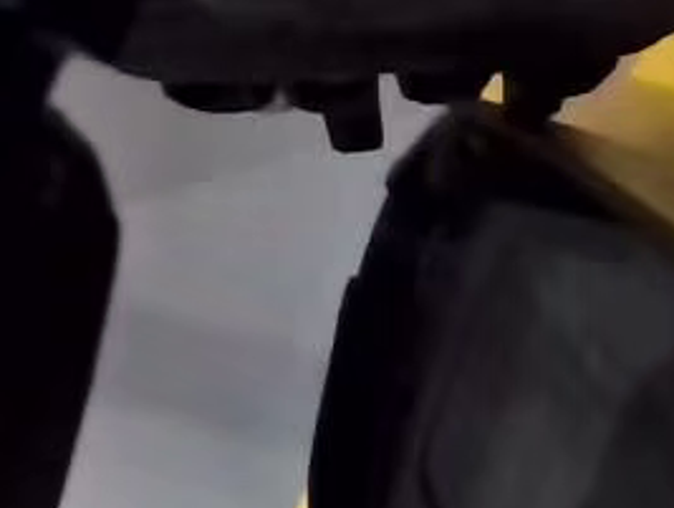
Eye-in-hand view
Query: Compared with pixel (425, 466), is pixel (268, 18) closer to the camera? Yes or no?
Result: yes
Query: From pixel (248, 1), how far is pixel (56, 443)?
Result: 4.1cm
Query: distance pixel (498, 478) and pixel (425, 466)
Result: 1.1cm
